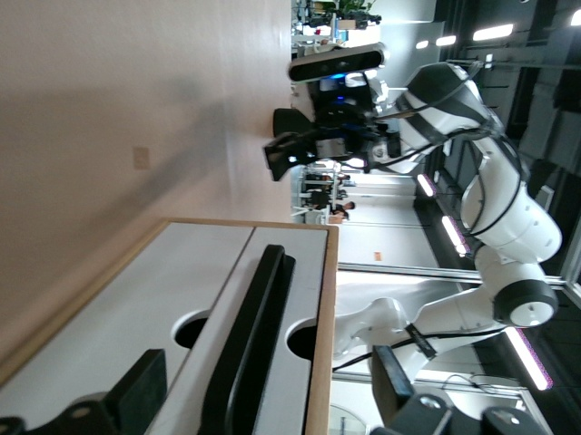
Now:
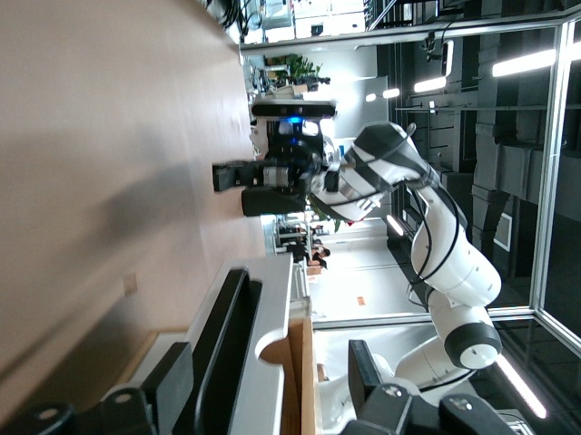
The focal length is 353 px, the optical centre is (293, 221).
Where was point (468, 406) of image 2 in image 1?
on the gripper
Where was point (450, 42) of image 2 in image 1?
out of view
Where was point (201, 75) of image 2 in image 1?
out of view
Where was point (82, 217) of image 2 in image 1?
[87, 57]
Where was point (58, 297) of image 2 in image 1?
[52, 140]
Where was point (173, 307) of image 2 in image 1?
[189, 204]
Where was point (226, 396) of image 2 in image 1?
moved
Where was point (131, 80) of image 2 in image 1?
out of view
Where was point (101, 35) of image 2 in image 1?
out of view
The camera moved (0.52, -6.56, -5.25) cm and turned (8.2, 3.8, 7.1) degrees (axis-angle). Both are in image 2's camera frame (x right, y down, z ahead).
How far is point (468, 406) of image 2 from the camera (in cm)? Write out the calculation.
Match in image 1: it moves with the camera, so can't triangulate
Depth by eye: about 10.0 cm
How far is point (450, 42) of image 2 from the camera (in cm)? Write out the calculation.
Match in image 1: out of view, so can't triangulate
Depth by eye: about 119.9 cm
